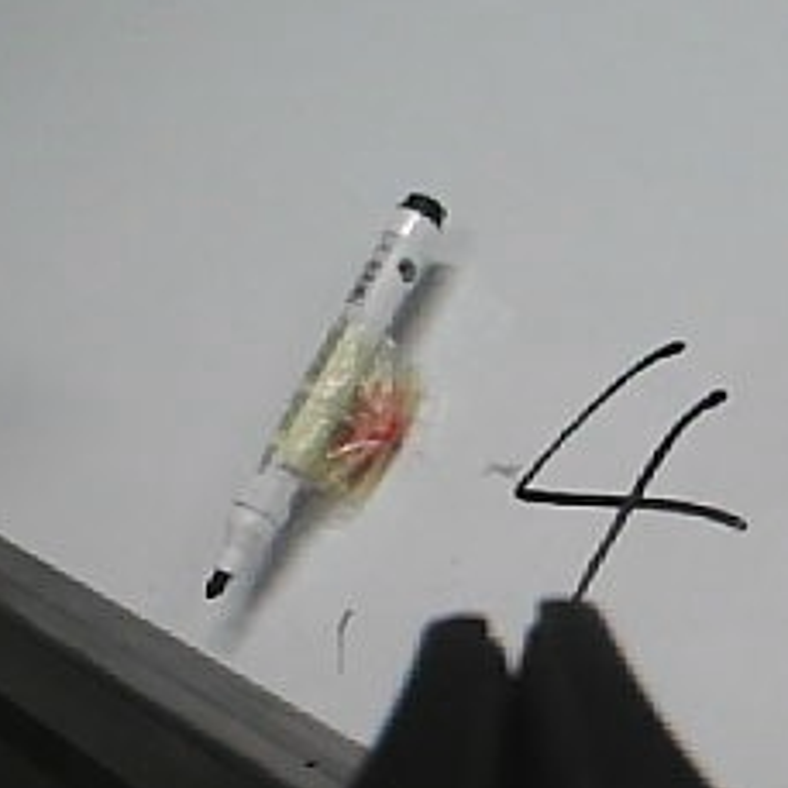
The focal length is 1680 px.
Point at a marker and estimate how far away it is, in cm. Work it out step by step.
Location: (294, 455)
Endpoints: (222, 592), (435, 199)
Span in the image = sqrt((435 - 222)^2 + (592 - 199)^2) = 447 px
Actual span: about 12.8 cm
Distance from the camera = focal length * actual span / span in the image = 1680 * 12.8 / 447 = 48.1 cm
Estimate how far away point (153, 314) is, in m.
0.570
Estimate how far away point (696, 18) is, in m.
0.509
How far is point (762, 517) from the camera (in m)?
0.398
